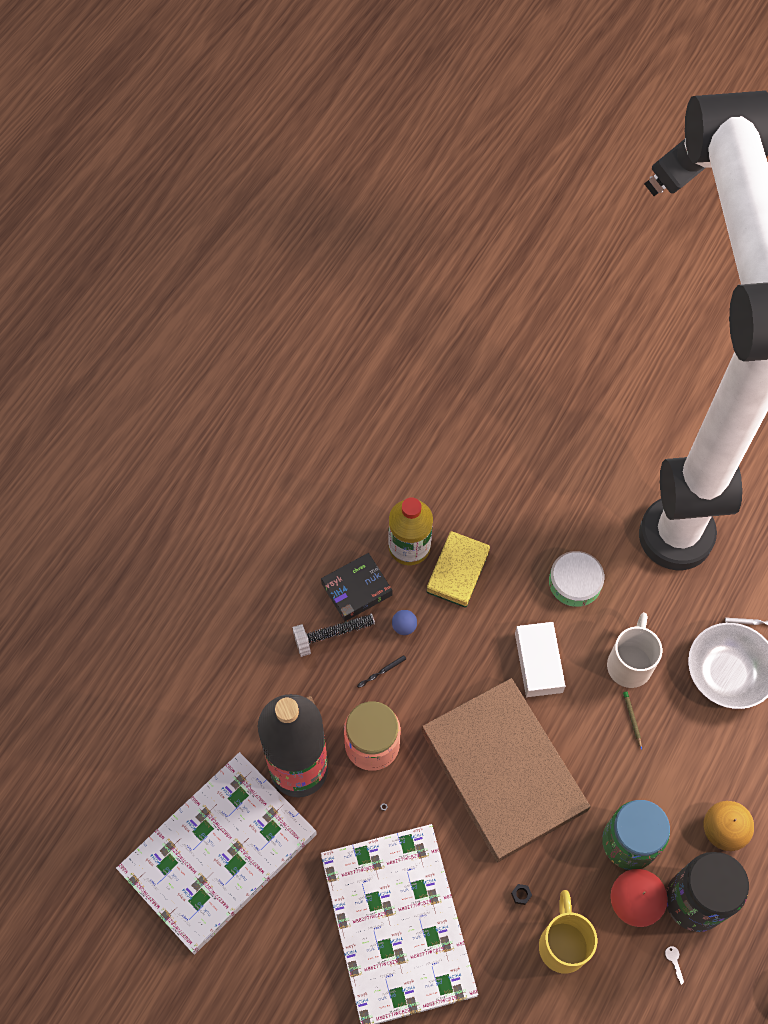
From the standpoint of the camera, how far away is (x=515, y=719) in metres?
2.06

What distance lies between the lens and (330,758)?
2.07m

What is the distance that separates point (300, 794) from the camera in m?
2.03

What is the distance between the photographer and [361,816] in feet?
6.66

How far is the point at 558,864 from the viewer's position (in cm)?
200.3

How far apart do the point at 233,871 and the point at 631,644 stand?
0.70 metres

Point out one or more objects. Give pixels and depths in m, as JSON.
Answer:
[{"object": "jar", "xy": [372, 736], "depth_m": 1.980}, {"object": "sponge", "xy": [458, 569], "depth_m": 2.171}]

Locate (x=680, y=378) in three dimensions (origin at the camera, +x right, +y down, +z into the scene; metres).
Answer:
(0.510, -0.230, 2.350)

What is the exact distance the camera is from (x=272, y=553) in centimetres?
220.9

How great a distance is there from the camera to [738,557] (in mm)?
2210

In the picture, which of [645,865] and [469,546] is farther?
[469,546]

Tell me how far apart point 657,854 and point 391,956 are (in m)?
0.40

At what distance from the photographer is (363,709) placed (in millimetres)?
1997

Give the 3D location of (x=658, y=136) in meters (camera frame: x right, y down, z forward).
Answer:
(0.517, -0.707, 2.571)

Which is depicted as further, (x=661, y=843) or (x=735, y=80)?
(x=735, y=80)

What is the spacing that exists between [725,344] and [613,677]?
0.65 m

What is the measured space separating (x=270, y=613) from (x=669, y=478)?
654 millimetres
